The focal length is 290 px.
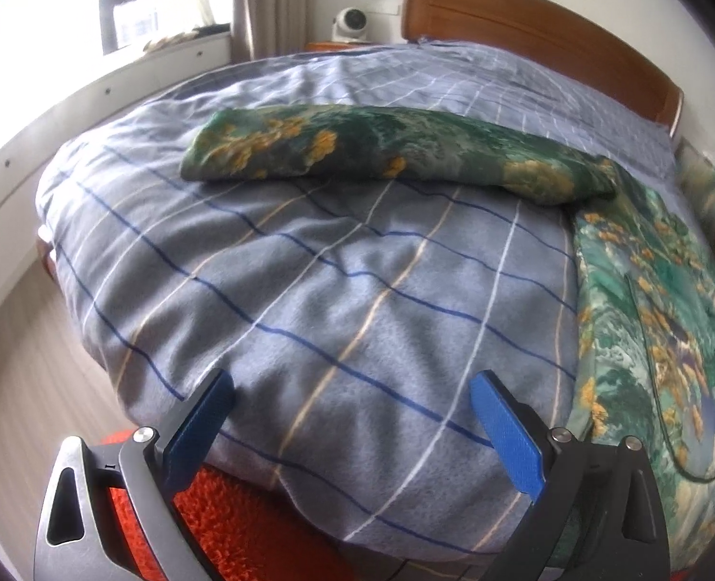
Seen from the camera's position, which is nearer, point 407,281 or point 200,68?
point 407,281

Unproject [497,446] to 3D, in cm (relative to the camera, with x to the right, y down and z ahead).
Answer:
(5.0, 5.5, 8.6)

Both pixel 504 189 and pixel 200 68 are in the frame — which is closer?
pixel 504 189

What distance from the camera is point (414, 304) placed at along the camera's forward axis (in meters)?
0.153

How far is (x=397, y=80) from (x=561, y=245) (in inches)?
18.22

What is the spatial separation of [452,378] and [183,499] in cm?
14.3

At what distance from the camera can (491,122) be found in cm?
37.8

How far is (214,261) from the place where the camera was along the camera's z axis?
16.1 cm

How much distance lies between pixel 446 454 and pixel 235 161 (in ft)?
0.758

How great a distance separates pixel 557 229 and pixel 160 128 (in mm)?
462

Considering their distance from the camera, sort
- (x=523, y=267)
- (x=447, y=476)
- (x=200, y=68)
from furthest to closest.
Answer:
(x=200, y=68)
(x=523, y=267)
(x=447, y=476)

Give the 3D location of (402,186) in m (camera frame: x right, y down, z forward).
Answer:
(0.037, -0.083, 0.225)

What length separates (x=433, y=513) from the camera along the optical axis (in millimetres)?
97

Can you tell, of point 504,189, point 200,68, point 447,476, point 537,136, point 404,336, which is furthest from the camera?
point 200,68

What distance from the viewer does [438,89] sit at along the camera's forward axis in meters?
0.462

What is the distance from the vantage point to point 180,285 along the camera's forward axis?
14.8 centimetres

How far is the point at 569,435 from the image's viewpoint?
6.3 centimetres

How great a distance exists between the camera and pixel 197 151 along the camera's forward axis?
19.9cm

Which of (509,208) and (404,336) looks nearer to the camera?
(404,336)

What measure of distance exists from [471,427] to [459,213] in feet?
0.506

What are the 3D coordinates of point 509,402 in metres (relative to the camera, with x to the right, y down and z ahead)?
(0.053, 0.038, 0.087)

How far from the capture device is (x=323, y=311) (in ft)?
0.480

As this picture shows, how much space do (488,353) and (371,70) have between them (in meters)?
0.600
